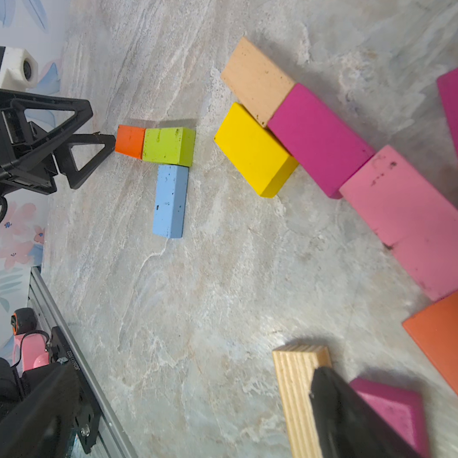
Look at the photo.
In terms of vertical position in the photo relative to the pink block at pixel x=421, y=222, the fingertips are further down.
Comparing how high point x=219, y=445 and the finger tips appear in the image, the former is lower.
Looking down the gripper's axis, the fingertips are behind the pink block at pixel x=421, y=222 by 4.8cm.
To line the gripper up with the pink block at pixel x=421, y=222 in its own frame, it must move 3.1cm up.
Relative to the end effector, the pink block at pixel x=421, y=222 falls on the right.
